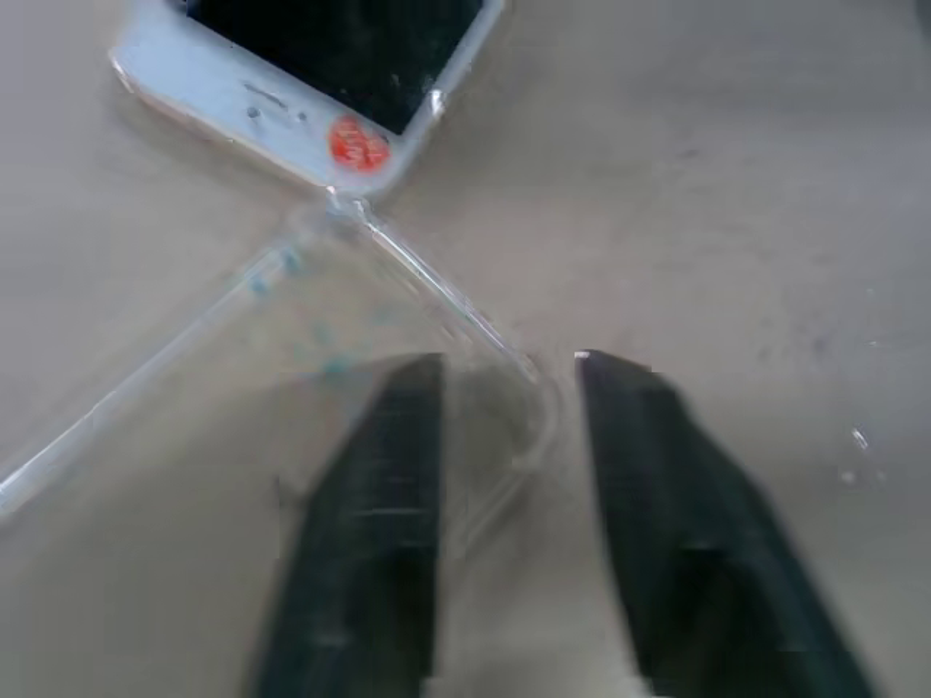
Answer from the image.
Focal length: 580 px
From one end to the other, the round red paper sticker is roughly 1.2 cm.
